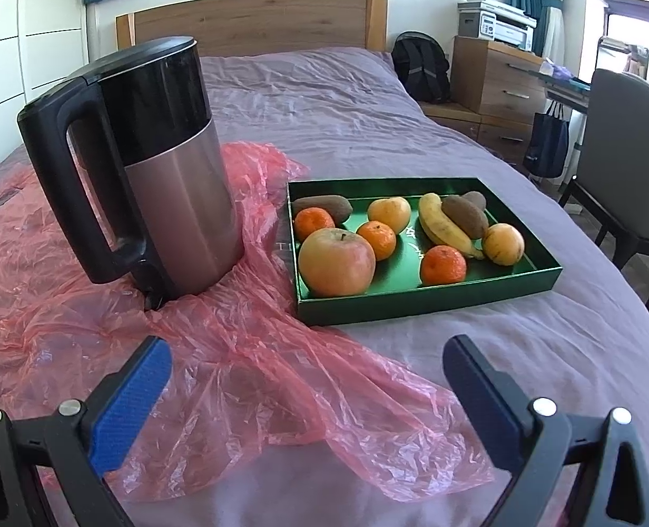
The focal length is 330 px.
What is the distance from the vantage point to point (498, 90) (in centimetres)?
135.8

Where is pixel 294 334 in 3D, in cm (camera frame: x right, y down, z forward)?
(-2.2, 5.3, 23.7)

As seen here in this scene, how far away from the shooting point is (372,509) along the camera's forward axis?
14.6 cm

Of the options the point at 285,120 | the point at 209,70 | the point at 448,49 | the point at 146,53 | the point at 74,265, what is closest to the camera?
the point at 146,53

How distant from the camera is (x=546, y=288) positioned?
30.4 cm

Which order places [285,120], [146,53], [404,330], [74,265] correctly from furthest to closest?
[285,120]
[74,265]
[404,330]
[146,53]

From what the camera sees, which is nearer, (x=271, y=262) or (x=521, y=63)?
(x=271, y=262)

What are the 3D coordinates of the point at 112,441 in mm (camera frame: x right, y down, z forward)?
(-54, 48, 62)

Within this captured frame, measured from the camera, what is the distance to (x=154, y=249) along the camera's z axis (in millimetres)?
254

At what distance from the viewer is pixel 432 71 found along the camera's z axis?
1.444 m

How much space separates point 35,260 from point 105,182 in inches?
9.77

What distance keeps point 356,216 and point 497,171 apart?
372mm

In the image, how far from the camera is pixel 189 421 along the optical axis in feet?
0.602

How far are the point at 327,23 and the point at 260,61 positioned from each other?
526 millimetres

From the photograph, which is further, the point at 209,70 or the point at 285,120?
the point at 209,70

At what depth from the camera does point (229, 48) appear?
1414 mm

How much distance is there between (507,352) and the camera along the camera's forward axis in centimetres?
23.6

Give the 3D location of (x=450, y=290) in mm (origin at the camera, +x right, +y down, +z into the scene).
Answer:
(113, 25, 275)

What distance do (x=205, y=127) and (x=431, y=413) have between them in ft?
0.909

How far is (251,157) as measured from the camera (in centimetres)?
41.4

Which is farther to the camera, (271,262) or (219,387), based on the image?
(271,262)

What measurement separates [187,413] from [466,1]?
2.215 m

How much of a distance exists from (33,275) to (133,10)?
187.9cm
